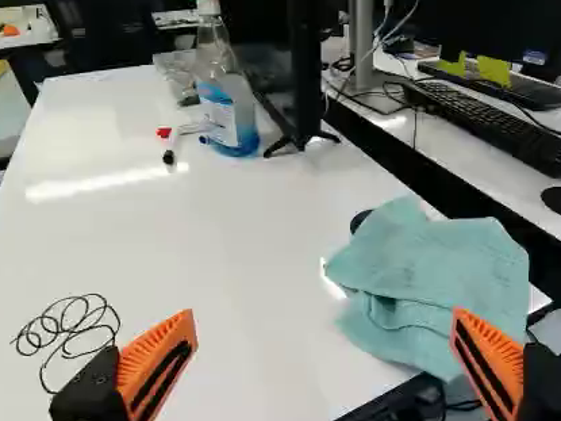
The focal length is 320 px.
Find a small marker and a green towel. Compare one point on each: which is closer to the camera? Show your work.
Small marker: pixel (169, 148), depth: about 59.7 cm
Green towel: pixel (437, 287), depth: about 30.5 cm
Depths: 30.5 < 59.7
Answer: green towel
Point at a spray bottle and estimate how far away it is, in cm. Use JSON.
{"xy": [226, 96], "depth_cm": 52.2}
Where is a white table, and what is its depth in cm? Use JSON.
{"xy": [158, 247], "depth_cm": 41.5}
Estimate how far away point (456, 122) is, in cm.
68.6
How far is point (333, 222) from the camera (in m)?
0.454
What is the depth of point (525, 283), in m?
0.343
